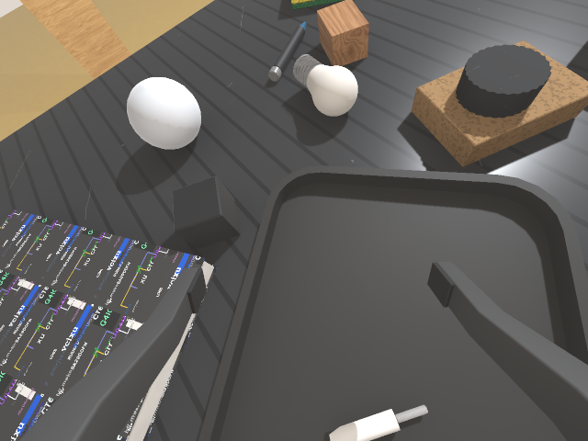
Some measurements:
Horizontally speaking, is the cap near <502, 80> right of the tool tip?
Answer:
yes
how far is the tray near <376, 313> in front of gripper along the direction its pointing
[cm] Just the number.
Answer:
4.3
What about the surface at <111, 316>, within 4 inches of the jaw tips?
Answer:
no
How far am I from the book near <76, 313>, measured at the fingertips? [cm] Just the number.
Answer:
20.2
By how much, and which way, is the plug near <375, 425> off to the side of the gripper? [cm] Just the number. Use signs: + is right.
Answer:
3.4
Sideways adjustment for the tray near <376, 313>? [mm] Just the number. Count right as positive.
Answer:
46
